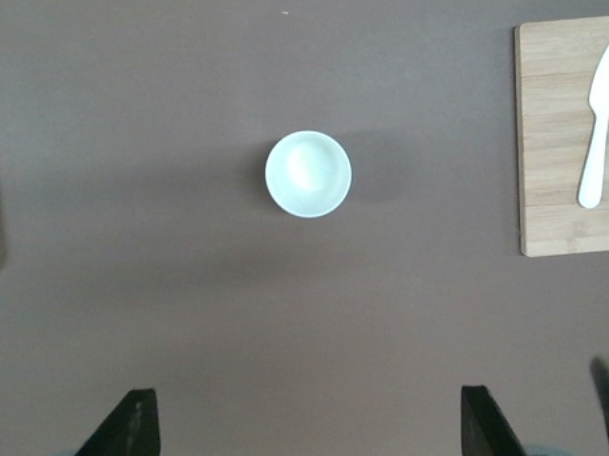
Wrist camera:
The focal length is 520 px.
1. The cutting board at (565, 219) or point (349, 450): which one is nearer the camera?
The closer one is the cutting board at (565, 219).
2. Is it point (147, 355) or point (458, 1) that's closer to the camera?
Should be point (458, 1).
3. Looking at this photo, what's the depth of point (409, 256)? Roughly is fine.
Roughly 544 millimeters from the viewpoint.
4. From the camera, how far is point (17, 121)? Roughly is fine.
539 millimeters, roughly.
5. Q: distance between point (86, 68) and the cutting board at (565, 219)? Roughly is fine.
512 millimeters
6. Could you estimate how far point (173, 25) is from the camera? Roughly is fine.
The camera is 510 millimeters from point (173, 25).
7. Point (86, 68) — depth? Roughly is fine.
It's 524 millimeters away.
